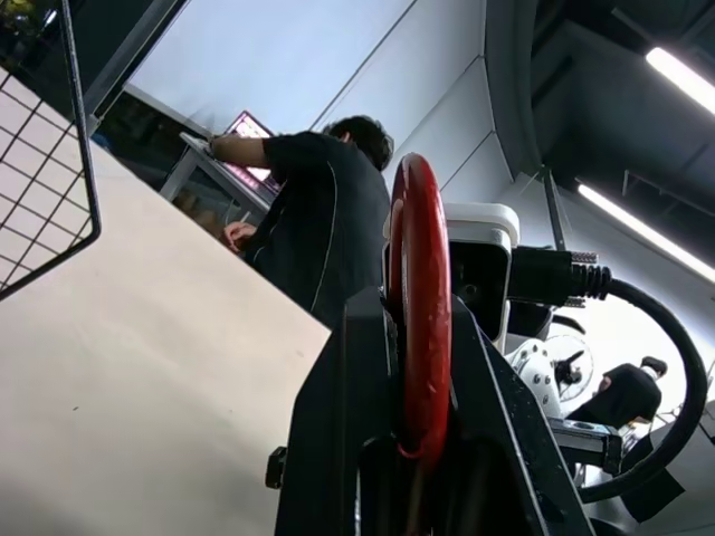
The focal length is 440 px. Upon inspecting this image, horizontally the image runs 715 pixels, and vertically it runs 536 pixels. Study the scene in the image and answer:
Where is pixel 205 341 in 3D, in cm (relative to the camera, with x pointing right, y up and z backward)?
(-12.0, -5.7, -34.4)

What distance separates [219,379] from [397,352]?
272 millimetres

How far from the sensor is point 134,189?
0.53 m

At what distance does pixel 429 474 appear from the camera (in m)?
0.06

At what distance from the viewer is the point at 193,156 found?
4.431ft

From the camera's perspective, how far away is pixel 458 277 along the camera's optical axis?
5.97 inches

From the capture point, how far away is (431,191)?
0.07 metres

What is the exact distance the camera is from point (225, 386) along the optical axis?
309 millimetres

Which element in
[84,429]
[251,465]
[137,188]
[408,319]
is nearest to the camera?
[408,319]

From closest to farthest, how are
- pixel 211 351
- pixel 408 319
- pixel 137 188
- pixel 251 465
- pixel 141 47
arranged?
pixel 408 319 < pixel 251 465 < pixel 211 351 < pixel 137 188 < pixel 141 47

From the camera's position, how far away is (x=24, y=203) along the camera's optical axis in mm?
319

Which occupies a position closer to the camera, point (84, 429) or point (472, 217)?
point (472, 217)

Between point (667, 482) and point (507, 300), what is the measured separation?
0.713ft

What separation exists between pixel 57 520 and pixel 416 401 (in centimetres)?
16.5

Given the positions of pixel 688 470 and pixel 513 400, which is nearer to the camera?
pixel 513 400

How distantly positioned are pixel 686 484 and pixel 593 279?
7.98 inches

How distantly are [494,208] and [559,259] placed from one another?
28 millimetres

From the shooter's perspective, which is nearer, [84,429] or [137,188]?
[84,429]

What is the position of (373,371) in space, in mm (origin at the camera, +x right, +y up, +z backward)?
(2, -15, -66)

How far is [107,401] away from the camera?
21.9 cm

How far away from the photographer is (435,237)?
6.2 cm

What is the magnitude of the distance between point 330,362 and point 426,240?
0.03m

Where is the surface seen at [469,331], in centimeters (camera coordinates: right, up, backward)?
(1.8, -1.0, -7.3)
